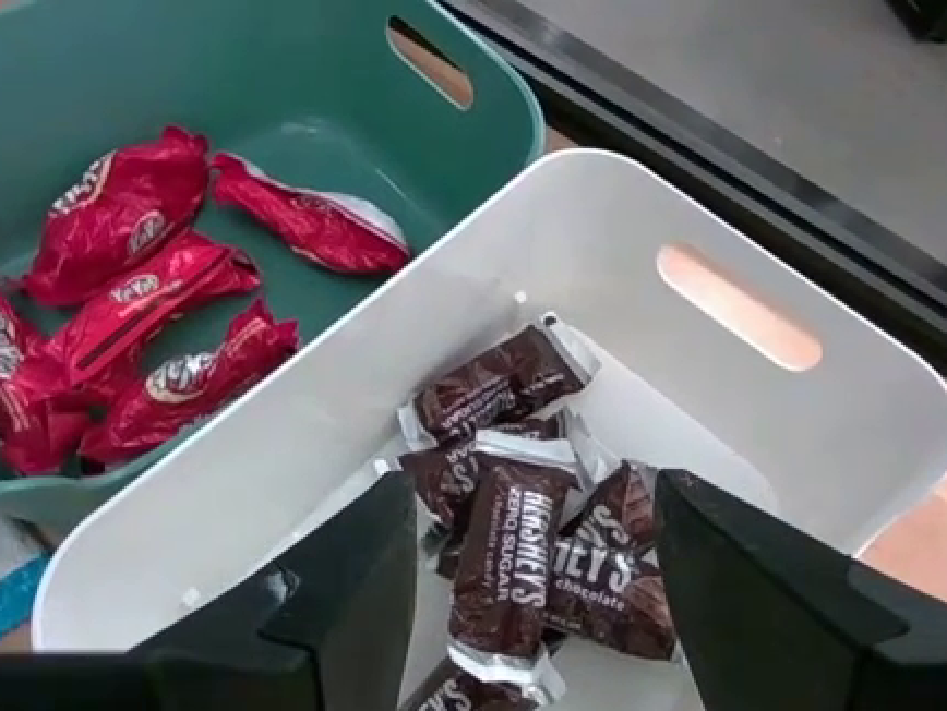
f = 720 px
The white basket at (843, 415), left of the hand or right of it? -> right
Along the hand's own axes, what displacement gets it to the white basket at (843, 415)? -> right: 92 millimetres / down: 23 millimetres / forward: 94 millimetres
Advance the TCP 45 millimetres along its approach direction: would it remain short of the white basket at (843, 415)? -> yes
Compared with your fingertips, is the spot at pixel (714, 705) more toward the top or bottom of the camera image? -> bottom
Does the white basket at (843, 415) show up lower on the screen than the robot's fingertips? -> no
